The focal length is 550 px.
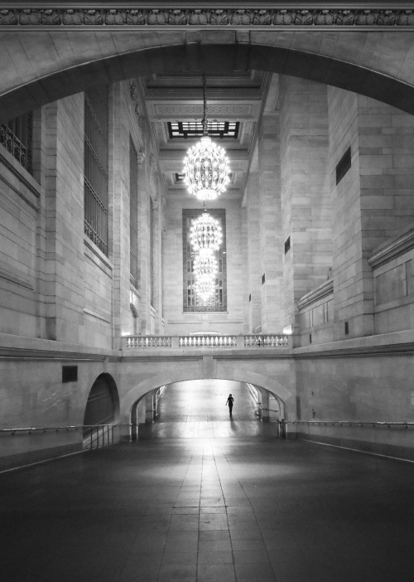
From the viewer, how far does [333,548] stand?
15.9 ft

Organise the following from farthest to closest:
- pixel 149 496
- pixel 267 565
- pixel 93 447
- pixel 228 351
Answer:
pixel 228 351, pixel 93 447, pixel 149 496, pixel 267 565

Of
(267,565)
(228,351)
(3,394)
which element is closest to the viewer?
(267,565)

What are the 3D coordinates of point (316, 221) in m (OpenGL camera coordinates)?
(4.18, 2.64, -21.12)

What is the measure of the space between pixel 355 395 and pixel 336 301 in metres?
2.85

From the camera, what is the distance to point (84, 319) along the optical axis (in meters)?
15.8

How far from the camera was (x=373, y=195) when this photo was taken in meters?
13.2

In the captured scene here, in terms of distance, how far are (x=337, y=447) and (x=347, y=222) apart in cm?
578

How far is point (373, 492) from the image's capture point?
23.5 feet

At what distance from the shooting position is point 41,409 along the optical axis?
38.6 feet

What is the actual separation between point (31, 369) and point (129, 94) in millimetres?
16786

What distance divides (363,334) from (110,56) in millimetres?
8532

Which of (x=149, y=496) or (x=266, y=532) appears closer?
(x=266, y=532)

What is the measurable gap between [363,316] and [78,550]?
30.9 ft

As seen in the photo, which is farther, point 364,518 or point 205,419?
point 205,419

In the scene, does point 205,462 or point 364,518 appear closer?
point 364,518

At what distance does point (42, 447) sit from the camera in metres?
11.6

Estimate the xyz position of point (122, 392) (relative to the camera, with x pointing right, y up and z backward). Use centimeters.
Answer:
(-317, -379, -2072)

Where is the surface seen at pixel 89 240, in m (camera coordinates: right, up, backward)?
(-3.58, 1.53, -16.94)

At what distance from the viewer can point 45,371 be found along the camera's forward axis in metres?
12.0

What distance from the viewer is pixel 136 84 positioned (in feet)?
84.5

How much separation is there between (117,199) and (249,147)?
16760 mm

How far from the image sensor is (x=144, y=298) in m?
28.8
